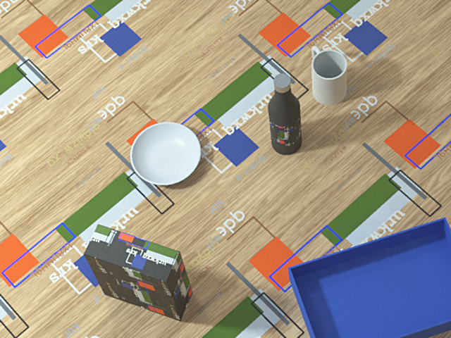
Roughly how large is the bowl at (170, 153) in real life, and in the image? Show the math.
True size ≈ 13.5 cm
Endpoints: (130, 153), (199, 153)
Apparent size = 199 − 130 = 69 px
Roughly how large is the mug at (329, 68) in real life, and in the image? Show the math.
True size ≈ 11.4 cm
Endpoints: (329, 49), (329, 105)
Apparent size = 105 − 49 = 56 px
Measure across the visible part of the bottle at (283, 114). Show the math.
True size ≈ 6.0 cm
Endpoints: (268, 115), (300, 113)
Apparent size = √((300 − 268)² + (115 − 113)²) = 32 px
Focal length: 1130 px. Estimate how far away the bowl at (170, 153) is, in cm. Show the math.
Distance from the camera = focal length × true size ÷ apparent size = 1130 × 13.5 ÷ 69 = 221.1 cm
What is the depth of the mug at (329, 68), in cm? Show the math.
Distance from the camera = focal length × true size ÷ apparent size = 1130 × 11.4 ÷ 56 = 230.0 cm
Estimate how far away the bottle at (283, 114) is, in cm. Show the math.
Distance from the camera = focal length × true size ÷ apparent size = 1130 × 6.0 ÷ 32 = 211.9 cm
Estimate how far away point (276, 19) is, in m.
2.343
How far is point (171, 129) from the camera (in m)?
2.225
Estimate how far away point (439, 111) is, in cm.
221.3
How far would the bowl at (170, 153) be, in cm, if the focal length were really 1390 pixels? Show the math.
Distance from the camera = focal length × true size ÷ apparent size = 1390 × 13.5 ÷ 69 = 272.0 cm
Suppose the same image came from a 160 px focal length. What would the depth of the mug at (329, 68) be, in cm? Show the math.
Distance from the camera = focal length × true size ÷ apparent size = 160 × 11.4 ÷ 56 = 32.6 cm
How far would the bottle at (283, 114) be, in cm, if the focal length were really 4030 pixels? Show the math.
Distance from the camera = focal length × true size ÷ apparent size = 4030 × 6.0 ÷ 32 = 755.6 cm
